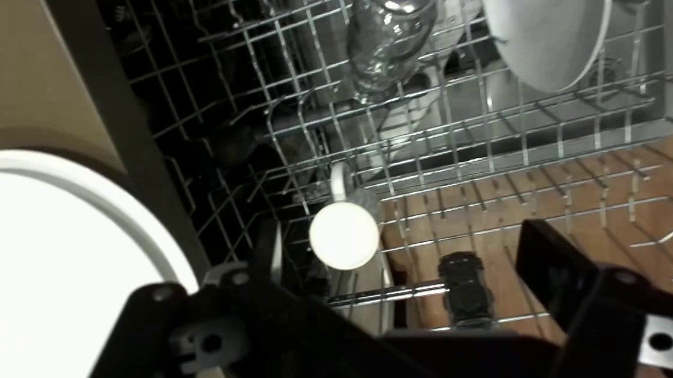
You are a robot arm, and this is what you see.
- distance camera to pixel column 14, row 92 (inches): 10
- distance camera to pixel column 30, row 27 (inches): 9
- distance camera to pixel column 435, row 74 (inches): 21
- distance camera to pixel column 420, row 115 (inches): 23
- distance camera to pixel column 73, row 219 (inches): 10
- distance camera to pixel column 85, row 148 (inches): 10
